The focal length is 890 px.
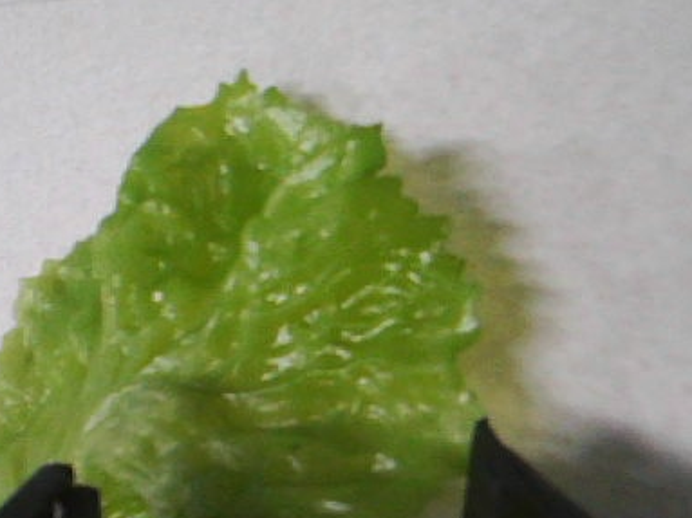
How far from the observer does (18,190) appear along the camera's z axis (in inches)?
9.01

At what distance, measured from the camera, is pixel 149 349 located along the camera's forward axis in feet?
0.528

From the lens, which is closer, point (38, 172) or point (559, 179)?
point (559, 179)

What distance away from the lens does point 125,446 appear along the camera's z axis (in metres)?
0.151

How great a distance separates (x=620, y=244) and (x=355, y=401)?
0.157 feet

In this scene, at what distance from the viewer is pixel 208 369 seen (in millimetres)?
150

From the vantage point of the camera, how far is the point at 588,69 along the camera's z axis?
6.21 inches

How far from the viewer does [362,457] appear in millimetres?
136

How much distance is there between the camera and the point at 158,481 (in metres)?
0.144

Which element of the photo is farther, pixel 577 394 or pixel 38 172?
pixel 38 172

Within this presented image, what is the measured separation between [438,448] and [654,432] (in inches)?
1.19

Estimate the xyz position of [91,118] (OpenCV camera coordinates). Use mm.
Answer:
(-65, -36, 224)

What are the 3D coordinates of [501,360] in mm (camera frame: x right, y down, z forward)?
(25, 16, 146)

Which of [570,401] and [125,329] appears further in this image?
[125,329]

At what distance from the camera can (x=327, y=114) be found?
0.183 m

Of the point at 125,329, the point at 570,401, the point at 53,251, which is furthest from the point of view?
the point at 53,251

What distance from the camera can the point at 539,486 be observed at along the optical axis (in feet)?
0.333

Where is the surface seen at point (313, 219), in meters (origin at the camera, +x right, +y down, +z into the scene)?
(-0.006, -0.007, 0.153)

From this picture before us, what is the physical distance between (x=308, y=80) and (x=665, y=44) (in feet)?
0.231

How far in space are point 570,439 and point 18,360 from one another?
122 mm

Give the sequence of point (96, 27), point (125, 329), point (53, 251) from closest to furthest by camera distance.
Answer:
point (125, 329) < point (53, 251) < point (96, 27)

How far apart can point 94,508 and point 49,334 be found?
0.086 m

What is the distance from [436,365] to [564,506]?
0.043 meters
